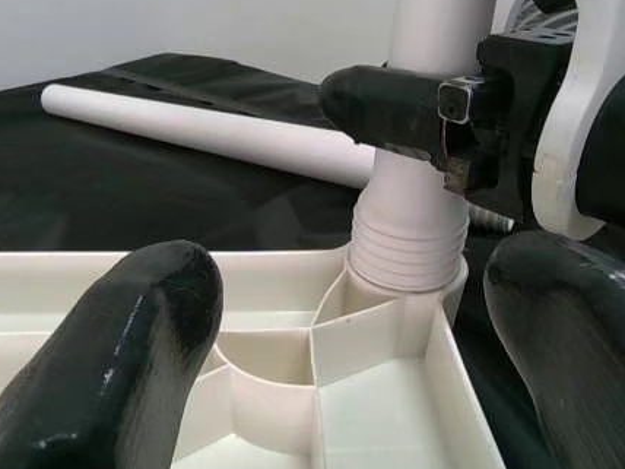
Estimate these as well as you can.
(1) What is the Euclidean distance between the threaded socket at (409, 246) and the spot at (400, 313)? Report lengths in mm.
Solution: Measured point to point, the threaded socket at (409, 246) and the spot at (400, 313) are 29 mm apart.
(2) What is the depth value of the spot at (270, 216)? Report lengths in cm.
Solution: Measured from the camera, the spot at (270, 216) is 36.3 cm away.
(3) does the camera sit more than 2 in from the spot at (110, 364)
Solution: yes
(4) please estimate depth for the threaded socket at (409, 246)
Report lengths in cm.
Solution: From the lens, the threaded socket at (409, 246) is about 23.0 cm away.
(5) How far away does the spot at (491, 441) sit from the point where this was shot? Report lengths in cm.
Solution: The spot at (491, 441) appears at a camera distance of 18.2 cm.
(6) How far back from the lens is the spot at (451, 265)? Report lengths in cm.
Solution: In this image, the depth of the spot at (451, 265) is roughly 23.9 cm.
